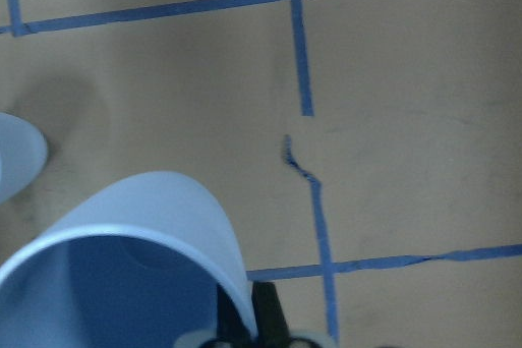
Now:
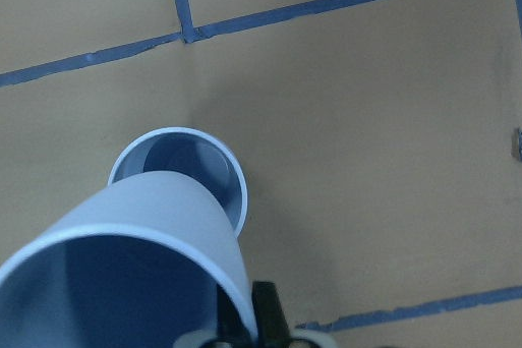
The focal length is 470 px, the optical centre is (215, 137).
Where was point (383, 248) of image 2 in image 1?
hidden
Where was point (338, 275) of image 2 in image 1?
hidden
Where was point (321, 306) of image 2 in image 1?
hidden
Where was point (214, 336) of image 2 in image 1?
on the gripper
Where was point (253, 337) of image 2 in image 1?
on the gripper
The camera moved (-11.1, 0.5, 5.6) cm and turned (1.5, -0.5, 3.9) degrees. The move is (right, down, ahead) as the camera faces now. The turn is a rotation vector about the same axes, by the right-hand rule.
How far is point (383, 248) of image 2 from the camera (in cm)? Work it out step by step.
Match in image 1: hidden, so can't triangulate
Estimated depth ≈ 35.5 cm
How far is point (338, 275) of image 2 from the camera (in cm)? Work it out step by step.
Match in image 1: hidden, so can't triangulate
Estimated depth ≈ 35.8 cm
